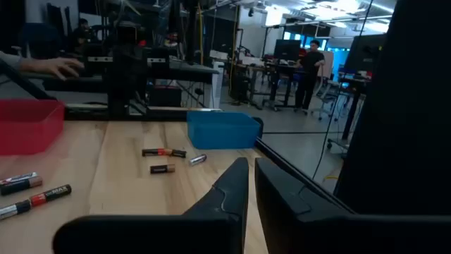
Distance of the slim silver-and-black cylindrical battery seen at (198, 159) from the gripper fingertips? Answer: Roughly 40.9 centimetres.
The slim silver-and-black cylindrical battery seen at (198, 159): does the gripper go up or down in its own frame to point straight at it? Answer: Down.
